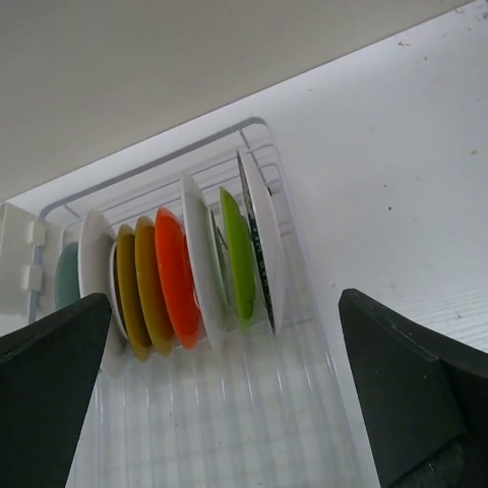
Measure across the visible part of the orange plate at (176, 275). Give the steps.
True size ≈ 13.6 cm
Edges: (162, 207), (190, 348)
Size in the image = √((190 − 162)² + (348 − 207)²) = 144 px
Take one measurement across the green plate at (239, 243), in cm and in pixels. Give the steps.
True size ≈ 11.3 cm
Edges: (231, 194), (250, 317)
Size in the image = √((250 − 231)² + (317 − 194)²) = 124 px
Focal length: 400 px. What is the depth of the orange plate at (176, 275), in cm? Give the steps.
Distance from the camera = focal length × true size ÷ size in the image = 400 × 13.6 ÷ 144 = 37.8 cm
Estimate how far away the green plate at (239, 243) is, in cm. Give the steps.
Distance from the camera = focal length × true size ÷ size in the image = 400 × 11.3 ÷ 124 = 36.5 cm
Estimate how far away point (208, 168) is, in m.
0.561
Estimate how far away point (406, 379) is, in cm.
9.1
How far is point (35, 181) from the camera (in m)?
0.687
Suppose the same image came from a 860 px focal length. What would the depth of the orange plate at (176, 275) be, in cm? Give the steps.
Distance from the camera = focal length × true size ÷ size in the image = 860 × 13.6 ÷ 144 = 81.2 cm
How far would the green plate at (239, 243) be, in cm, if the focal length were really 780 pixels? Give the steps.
Distance from the camera = focal length × true size ÷ size in the image = 780 × 11.3 ÷ 124 = 71.1 cm
